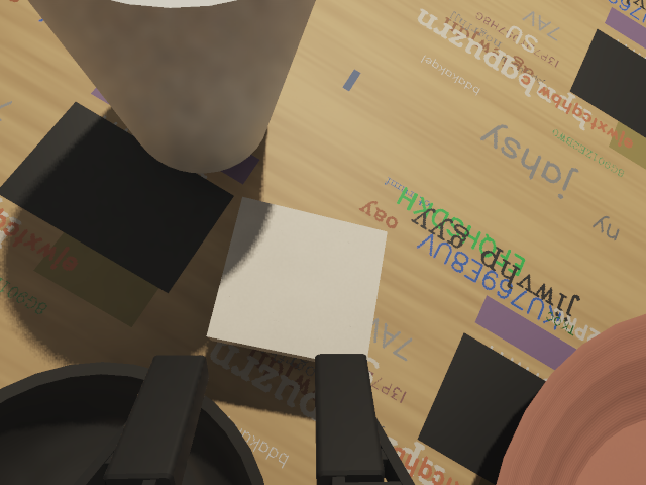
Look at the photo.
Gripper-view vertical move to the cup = Up.
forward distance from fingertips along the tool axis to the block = 4 cm.
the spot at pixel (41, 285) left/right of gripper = Left.
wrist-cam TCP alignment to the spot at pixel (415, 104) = 5 cm right, 3 cm up.
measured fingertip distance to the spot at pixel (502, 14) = 19 cm.
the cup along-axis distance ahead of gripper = 3 cm.
